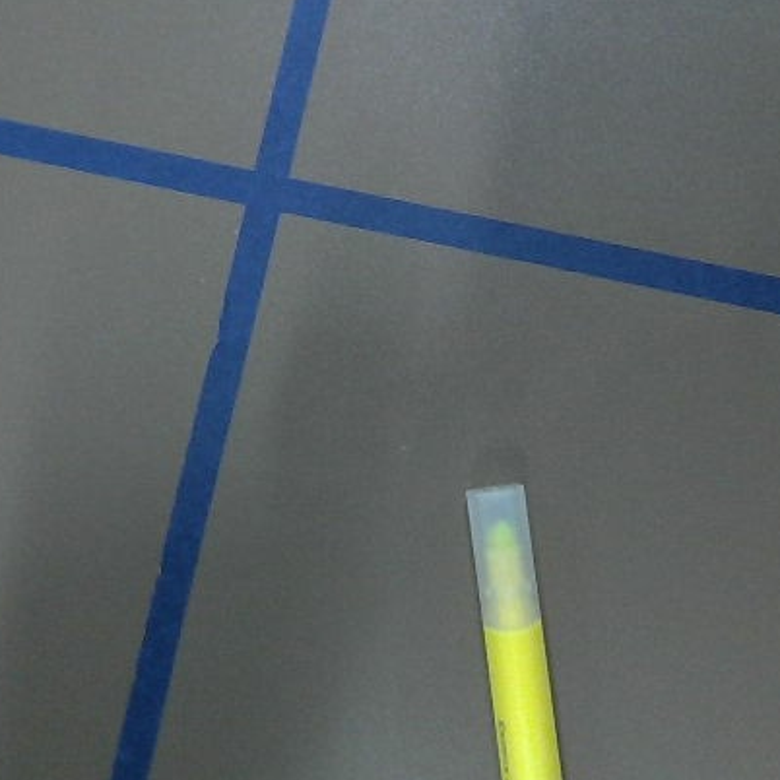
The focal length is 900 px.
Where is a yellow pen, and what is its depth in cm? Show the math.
Position in the image: (520, 689)
Endpoints: (485, 646), (541, 638)
Span in pixels = sqrt((541 - 485)^2 + (646 - 638)^2) = 57 px
Actual span: about 1.5 cm
Depth = focal length * actual span / span in pixels = 900 * 1.5 / 57 = 23.7 cm
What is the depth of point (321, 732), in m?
0.245
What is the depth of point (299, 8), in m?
0.255
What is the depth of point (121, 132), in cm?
25.5
